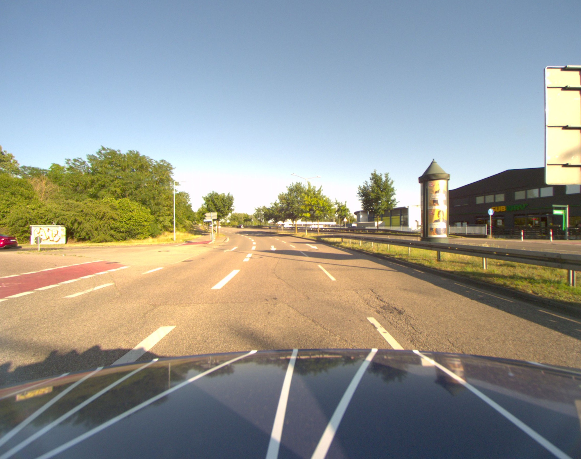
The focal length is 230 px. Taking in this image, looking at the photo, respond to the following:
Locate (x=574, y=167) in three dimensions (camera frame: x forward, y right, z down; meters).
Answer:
(5.80, 7.26, -1.58)

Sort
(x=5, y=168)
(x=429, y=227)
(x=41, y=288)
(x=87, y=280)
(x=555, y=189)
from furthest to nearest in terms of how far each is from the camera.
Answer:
(x=5, y=168), (x=429, y=227), (x=87, y=280), (x=41, y=288), (x=555, y=189)

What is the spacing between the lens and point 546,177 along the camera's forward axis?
5729mm

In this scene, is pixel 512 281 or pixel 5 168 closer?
pixel 512 281

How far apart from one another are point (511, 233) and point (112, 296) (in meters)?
39.3

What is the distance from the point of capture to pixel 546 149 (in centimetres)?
575

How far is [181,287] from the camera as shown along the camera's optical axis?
7.23 m

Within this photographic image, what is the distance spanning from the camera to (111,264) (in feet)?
40.6

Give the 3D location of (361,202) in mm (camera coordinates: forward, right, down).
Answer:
(38299, 11828, -4469)

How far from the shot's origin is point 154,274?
30.7ft

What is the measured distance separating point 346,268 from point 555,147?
681 cm

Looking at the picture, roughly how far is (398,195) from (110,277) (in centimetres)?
3579

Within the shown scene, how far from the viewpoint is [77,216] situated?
1041 inches

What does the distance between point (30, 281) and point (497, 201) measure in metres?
42.6

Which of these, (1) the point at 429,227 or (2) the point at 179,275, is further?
(1) the point at 429,227

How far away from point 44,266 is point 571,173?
1996cm

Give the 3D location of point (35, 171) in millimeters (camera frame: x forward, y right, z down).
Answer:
(54803, -57824, -13257)

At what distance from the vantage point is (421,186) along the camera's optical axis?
1438cm

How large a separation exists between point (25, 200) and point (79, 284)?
34.6 metres

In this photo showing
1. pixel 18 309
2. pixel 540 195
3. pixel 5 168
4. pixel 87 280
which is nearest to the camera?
pixel 18 309

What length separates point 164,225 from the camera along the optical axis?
4140 centimetres

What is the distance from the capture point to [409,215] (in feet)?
163

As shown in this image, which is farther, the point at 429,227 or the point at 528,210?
the point at 528,210
